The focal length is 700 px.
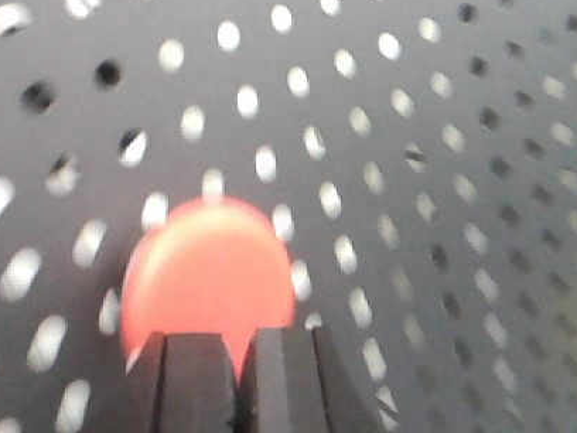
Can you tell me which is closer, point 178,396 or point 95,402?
point 178,396

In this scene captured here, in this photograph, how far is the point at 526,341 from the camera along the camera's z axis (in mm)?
237

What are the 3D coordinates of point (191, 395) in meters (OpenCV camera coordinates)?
(-0.013, 0.024, 0.094)

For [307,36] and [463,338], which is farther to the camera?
[463,338]

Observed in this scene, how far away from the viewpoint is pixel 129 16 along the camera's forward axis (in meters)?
0.15

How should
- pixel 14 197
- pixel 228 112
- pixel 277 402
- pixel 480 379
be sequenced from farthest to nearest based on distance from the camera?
pixel 480 379
pixel 228 112
pixel 14 197
pixel 277 402

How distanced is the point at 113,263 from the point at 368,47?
88mm

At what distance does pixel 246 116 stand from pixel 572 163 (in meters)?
0.13

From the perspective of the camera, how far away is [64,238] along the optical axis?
5.84 inches

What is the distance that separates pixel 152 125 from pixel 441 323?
0.11 meters

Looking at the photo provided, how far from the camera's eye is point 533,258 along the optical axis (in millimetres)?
235

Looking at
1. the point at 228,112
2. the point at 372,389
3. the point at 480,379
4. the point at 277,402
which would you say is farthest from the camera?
the point at 480,379

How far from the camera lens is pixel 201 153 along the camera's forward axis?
16.4 centimetres

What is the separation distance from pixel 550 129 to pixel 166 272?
15.2cm

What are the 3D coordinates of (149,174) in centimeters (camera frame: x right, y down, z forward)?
(-3.2, -0.9, 15.8)

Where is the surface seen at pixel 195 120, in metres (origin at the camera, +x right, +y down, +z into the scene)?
(-0.022, -0.022, 0.161)

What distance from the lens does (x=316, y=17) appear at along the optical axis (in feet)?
0.58

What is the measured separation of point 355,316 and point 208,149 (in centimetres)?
6.4

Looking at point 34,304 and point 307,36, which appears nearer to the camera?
point 34,304

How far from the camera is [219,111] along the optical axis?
0.542 feet

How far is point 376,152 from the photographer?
0.19 metres

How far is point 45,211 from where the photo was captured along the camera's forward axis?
0.477 ft
